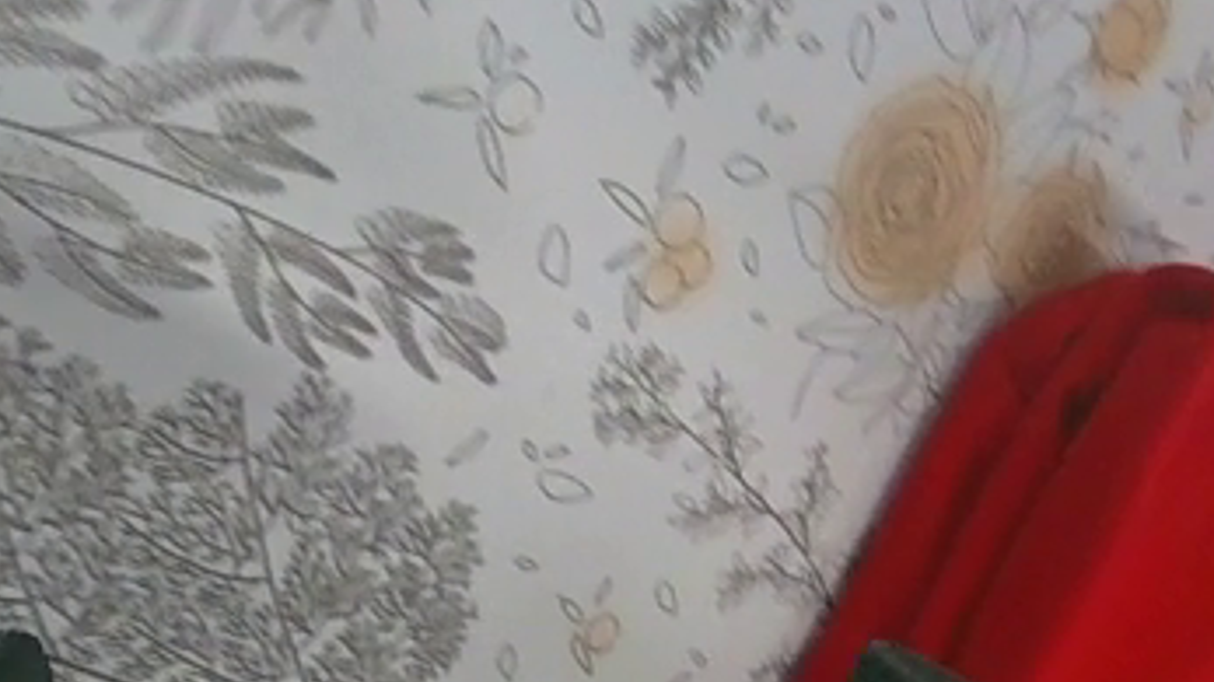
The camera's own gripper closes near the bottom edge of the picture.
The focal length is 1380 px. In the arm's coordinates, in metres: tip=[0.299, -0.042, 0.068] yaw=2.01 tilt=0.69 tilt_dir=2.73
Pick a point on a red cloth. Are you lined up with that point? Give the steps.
Red cloth: at (1142, 540)
Going straight down, the gripper lands at: (231, 484)
Gap right in the picture ≈ 0.158 m
Gap up in the picture ≈ -0.033 m
Picture right, in the arm's axes = (cos(yaw), sin(yaw)) = (cos(2.01), sin(2.01)) = (-0.425, 0.905)
Picture up, in the arm's axes = (-sin(yaw), cos(yaw)) = (-0.905, -0.425)
Move = gap right × picture right + gap up × picture up = 0.158 × (-0.425, 0.905) + (-0.033) × (-0.905, -0.425) = (-0.037, 0.157) m
Target = tip + move = (0.299, -0.042) + (-0.037, 0.157) = (0.262, 0.115) m
Length of the move = √((-0.037)² + 0.157²) = 0.161 m
Lined up (within 0.02 m)? 0.161 ≥ 0.02, so no
